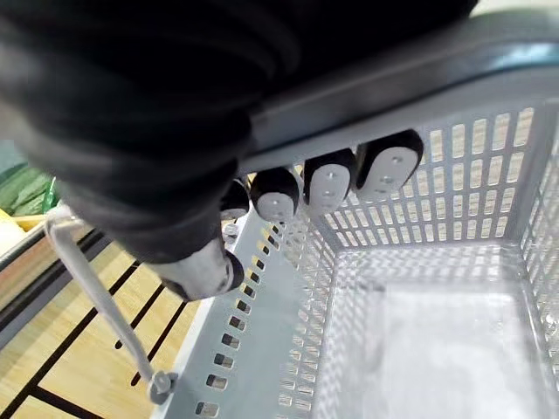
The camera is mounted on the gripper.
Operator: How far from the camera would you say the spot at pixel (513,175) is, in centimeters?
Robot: 22.7 cm.
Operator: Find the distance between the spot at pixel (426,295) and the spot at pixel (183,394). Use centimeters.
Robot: 27.2 cm.
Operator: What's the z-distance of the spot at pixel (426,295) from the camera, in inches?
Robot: 12.0 in.
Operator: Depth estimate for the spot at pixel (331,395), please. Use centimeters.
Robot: 29.1 cm.
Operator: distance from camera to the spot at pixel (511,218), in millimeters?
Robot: 266 mm.
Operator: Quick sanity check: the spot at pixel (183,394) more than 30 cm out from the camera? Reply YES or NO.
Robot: NO.
